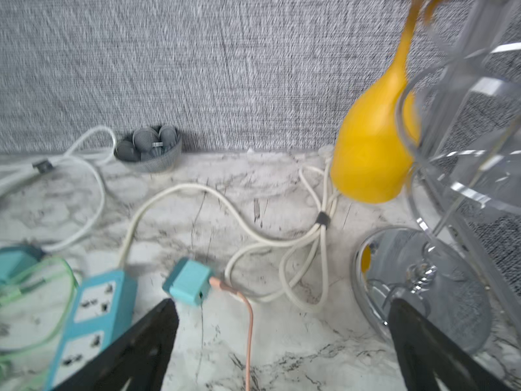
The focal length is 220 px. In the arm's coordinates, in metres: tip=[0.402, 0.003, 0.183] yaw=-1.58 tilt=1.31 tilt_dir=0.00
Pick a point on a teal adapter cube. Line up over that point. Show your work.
Teal adapter cube: pixel (186, 282)
Where the gripper would land: (289, 389)
Gap right in the image ≈ -0.119 m
Gap up in the image ≈ 0.084 m
Image right, in the arm's axes = (cos(yaw), sin(yaw)) = (cos(-1.58), sin(-1.58)) = (-0.009, -1.000)
Image up, in the arm's axes = (-sin(yaw), cos(yaw)) = (1.000, -0.009)
Move = gap right × image right + gap up × image up = -0.119 × (-0.009, -1.000) + 0.084 × (1.000, -0.009) = (0.085, 0.118) m
Target = tip + move = (0.402, 0.003) + (0.085, 0.118) = (0.487, 0.121) m
Length of the move = √(0.085² + 0.118²) = 0.145 m
Lined up to begin with (within 0.02 m)? 0.145 ≥ 0.02, so no
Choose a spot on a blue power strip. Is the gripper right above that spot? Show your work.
Blue power strip: pixel (93, 318)
Where the gripper would land: (289, 389)
Gap right in the image ≈ -0.202 m
Gap up in the image ≈ 0.046 m
Image right, in the arm's axes = (cos(yaw), sin(yaw)) = (cos(-1.58), sin(-1.58)) = (-0.009, -1.000)
Image up, in the arm's axes = (-sin(yaw), cos(yaw)) = (1.000, -0.009)
Move = gap right × image right + gap up × image up = -0.202 × (-0.009, -1.000) + 0.046 × (1.000, -0.009) = (0.048, 0.202) m
Target = tip + move = (0.402, 0.003) + (0.048, 0.202) = (0.450, 0.205) m
Length of the move = √(0.048² + 0.202²) = 0.208 m
Lined up (within 0.02 m)? 0.208 ≥ 0.02, so no
